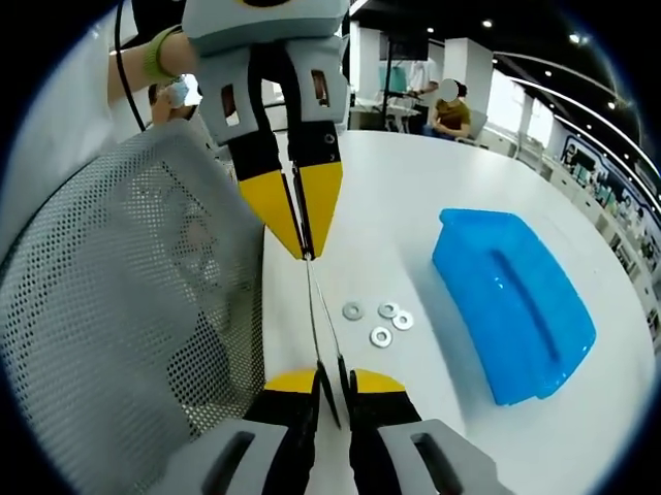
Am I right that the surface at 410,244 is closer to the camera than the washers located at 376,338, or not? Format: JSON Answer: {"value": false}
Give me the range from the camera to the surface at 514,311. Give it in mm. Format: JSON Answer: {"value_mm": 94}
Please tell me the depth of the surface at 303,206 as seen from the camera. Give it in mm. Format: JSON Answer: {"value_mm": 98}
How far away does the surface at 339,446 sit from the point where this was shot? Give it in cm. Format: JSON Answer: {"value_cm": 9.4}
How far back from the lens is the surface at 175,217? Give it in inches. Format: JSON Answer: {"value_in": 5.2}
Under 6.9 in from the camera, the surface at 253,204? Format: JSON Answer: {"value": true}
